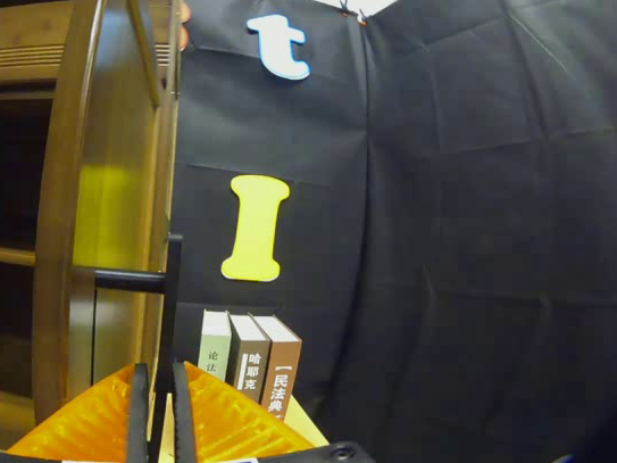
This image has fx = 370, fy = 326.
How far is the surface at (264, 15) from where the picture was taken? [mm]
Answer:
About 1098 millimeters
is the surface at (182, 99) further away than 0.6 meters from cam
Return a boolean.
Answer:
True
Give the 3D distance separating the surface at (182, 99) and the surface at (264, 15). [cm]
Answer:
About 51.3 centimeters
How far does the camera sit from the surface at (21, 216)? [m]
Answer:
About 0.530 meters
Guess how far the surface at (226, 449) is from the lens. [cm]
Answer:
About 7.9 centimeters
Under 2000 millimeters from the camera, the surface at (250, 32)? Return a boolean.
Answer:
True
